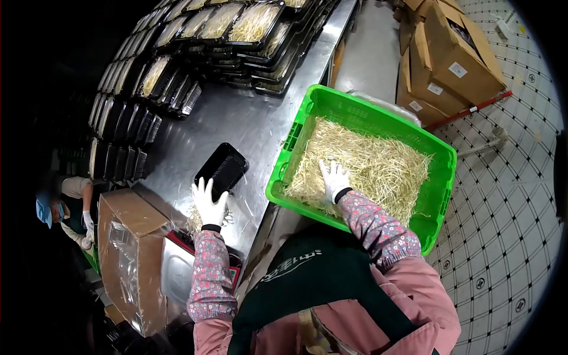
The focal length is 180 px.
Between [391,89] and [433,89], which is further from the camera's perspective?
[391,89]

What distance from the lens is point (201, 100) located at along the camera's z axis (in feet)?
2.24

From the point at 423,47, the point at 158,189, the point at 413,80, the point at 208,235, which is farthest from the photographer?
the point at 413,80

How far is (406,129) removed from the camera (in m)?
0.52

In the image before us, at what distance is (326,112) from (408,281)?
628 mm

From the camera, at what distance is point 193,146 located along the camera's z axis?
0.67 meters

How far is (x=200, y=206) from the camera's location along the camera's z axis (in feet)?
1.62

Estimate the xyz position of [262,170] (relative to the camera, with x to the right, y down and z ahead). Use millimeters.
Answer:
(-95, -15, 605)

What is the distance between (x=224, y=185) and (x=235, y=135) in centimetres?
18.7

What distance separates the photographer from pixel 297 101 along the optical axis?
611 millimetres

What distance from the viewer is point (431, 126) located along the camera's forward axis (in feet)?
3.99

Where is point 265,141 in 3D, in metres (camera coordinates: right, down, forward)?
(-0.086, -0.117, 0.618)

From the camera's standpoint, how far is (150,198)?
67.5 centimetres

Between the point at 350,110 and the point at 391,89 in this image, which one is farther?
the point at 391,89

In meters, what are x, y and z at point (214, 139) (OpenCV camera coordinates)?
(-0.301, -0.142, 0.663)

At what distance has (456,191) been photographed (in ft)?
2.78

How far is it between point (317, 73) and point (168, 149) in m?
0.72

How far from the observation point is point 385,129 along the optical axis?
0.60 metres

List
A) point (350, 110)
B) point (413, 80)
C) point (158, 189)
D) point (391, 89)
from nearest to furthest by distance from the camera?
1. point (350, 110)
2. point (158, 189)
3. point (413, 80)
4. point (391, 89)

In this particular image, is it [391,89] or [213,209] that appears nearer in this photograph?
[213,209]

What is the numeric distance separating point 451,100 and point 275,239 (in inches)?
68.69

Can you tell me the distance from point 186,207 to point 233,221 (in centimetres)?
22.0

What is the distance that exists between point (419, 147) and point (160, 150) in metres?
1.12
